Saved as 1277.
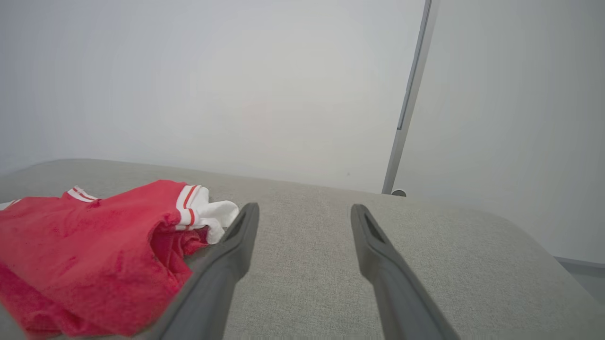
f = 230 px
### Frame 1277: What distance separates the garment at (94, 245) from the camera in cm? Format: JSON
{"estimate_cm": 21.4}

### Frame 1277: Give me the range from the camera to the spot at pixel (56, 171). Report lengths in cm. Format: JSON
{"estimate_cm": 48.0}

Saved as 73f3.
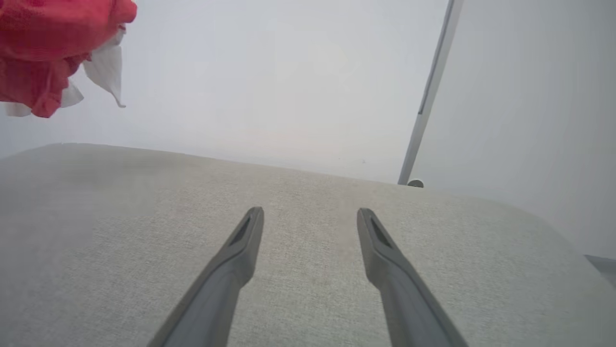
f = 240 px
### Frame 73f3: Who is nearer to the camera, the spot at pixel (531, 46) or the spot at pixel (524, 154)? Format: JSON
{"estimate": "spot at pixel (531, 46)"}

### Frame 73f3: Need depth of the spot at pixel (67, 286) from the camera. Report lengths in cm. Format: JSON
{"estimate_cm": 20.9}

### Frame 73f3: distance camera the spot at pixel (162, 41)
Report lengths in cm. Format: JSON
{"estimate_cm": 54.7}

